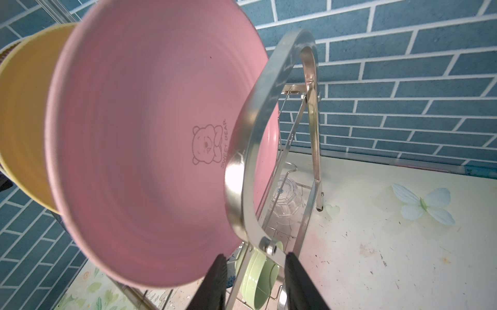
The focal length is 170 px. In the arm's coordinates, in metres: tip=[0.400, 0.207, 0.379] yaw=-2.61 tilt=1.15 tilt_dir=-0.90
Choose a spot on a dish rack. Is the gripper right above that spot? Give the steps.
Dish rack: at (249, 222)
Spot straight below the gripper: (302, 296)
Error right in the picture ≈ 0.001 m
Error up in the picture ≈ 0.018 m
Picture right, in the arm's axes = (cos(yaw), sin(yaw)) = (cos(-2.61), sin(-2.61)) = (-0.862, -0.507)
Picture up, in the arm's axes = (-sin(yaw), cos(yaw)) = (0.507, -0.862)
Move = error right * picture right + error up * picture up = 0.001 * (-0.862, -0.507) + 0.018 * (0.507, -0.862) = (0.008, -0.016) m
Target = tip + move = (0.400, 0.207) + (0.008, -0.016) = (0.408, 0.191) m
Length of the move = sqrt(0.008^2 + (-0.016)^2) = 0.018 m
Lined up (within 0.02 m)? 0.018 < 0.02, so yes
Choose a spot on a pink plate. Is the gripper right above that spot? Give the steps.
Pink plate: at (159, 68)
Spot straight below the gripper: (302, 296)
Error right in the picture ≈ -0.037 m
Error up in the picture ≈ 0.088 m
Picture right, in the arm's axes = (cos(yaw), sin(yaw)) = (cos(-2.61), sin(-2.61)) = (-0.862, -0.507)
Picture up, in the arm's axes = (-sin(yaw), cos(yaw)) = (0.507, -0.862)
Move = error right * picture right + error up * picture up = -0.037 * (-0.862, -0.507) + 0.088 * (0.507, -0.862) = (0.077, -0.057) m
Target = tip + move = (0.400, 0.207) + (0.077, -0.057) = (0.477, 0.150) m
Length of the move = sqrt(0.077^2 + (-0.057)^2) = 0.096 m
Lined up (within 0.02 m)? 0.096 >= 0.02, so no
